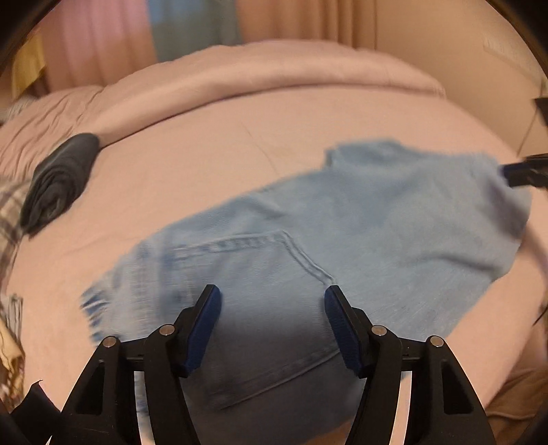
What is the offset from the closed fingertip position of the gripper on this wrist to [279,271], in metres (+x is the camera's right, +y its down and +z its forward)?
(0.006, -0.005, 0.026)

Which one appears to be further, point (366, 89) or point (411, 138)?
point (366, 89)

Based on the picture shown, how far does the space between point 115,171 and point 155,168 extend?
112 mm

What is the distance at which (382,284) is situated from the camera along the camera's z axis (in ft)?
0.474

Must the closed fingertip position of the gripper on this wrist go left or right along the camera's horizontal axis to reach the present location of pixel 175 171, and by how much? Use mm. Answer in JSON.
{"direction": "left", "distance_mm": 135}

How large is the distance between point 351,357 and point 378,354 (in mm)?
14

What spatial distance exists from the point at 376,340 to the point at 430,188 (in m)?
0.225

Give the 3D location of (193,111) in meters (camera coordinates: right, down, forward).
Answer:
(-0.182, -0.278, 0.402)

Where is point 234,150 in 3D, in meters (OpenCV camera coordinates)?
(-0.054, -0.114, 0.275)

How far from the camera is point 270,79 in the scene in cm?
40.5

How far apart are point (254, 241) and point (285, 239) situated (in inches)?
1.00

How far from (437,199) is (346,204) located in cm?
12.7

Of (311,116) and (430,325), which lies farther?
(311,116)

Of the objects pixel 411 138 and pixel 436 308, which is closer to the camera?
pixel 436 308

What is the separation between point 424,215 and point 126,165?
1.504 feet

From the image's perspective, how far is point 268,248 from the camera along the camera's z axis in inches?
6.66

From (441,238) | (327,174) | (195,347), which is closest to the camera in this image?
(195,347)

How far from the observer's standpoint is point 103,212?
235mm

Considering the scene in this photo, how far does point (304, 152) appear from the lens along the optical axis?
0.842 ft

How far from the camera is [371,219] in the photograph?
0.593ft

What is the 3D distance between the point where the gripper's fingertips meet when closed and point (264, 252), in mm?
42

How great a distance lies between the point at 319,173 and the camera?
0.739ft

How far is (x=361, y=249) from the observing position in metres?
0.164

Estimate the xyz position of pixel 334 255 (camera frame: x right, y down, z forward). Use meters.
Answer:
(0.050, 0.019, 0.163)

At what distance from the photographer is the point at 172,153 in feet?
0.968

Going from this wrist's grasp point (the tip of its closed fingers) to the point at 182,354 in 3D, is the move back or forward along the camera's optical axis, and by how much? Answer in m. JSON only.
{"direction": "back", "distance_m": 0.064}

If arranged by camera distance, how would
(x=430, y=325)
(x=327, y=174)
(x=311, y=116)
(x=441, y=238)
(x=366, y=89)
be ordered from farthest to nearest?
1. (x=366, y=89)
2. (x=311, y=116)
3. (x=327, y=174)
4. (x=441, y=238)
5. (x=430, y=325)
